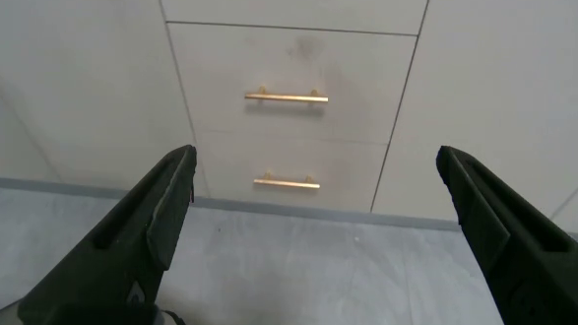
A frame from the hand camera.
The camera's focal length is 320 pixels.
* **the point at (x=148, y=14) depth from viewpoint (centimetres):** 54.9
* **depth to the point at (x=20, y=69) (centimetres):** 67.0
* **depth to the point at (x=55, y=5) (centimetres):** 55.7
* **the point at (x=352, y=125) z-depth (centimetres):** 69.0
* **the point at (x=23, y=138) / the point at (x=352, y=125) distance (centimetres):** 83.3
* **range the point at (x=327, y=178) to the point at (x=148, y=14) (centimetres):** 52.1
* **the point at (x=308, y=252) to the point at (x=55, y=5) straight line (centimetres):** 73.3
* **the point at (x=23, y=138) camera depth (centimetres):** 83.6
